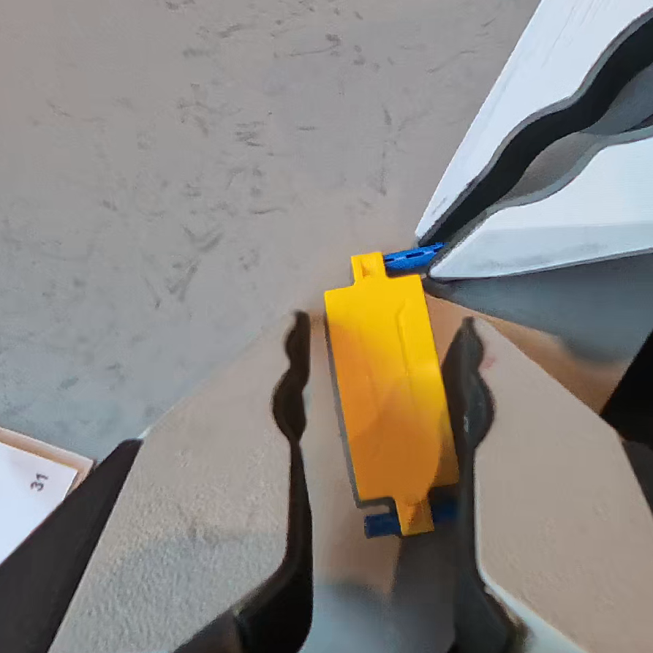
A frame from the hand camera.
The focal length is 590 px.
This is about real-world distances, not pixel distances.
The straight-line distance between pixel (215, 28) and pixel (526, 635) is 0.18 m.
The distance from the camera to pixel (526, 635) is 0.06 m.
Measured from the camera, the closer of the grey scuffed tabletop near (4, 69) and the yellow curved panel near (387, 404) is the yellow curved panel.
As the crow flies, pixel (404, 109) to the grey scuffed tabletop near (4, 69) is 0.11 m.
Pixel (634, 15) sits 0.11 m from the camera.
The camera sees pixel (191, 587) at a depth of 0.07 m.
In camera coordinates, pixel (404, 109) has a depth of 0.17 m.
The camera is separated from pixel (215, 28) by 0.18 m.
